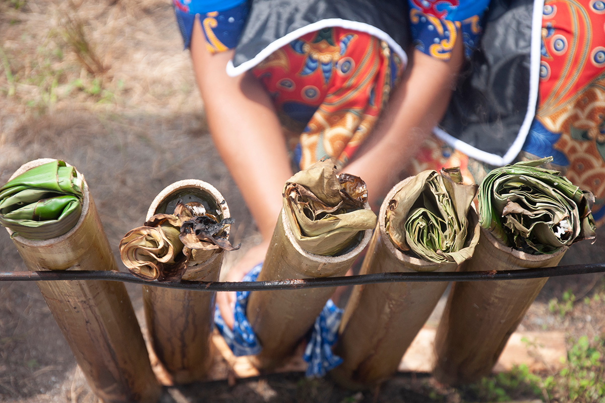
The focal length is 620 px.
Query: Set the gripper width for the bamboo tube at pixel (387,308): how wide is it (cm)? Roughly is fine. Just the number.
Result: 8
Query: what's the real distance the leaf bundle at pixel (174,243) to the blue batik cloth at pixel (253,345)
Give it in cm. Roughly is fine. Just the number.
Result: 22
Query: between the bamboo tube at pixel (387,308) and the leaf bundle at pixel (174,243) which is further from camera
Result: bamboo tube
